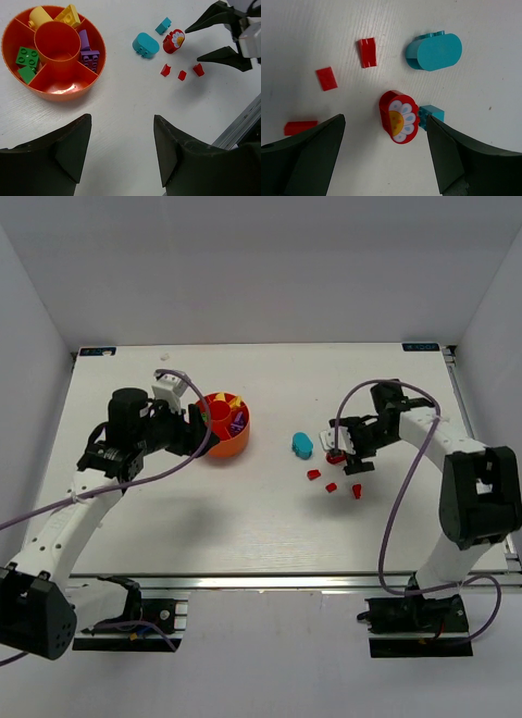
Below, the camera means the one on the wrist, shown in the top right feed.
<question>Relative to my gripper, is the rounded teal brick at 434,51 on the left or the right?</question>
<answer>Right.</answer>
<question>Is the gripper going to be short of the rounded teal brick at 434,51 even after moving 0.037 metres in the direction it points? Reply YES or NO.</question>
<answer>YES</answer>
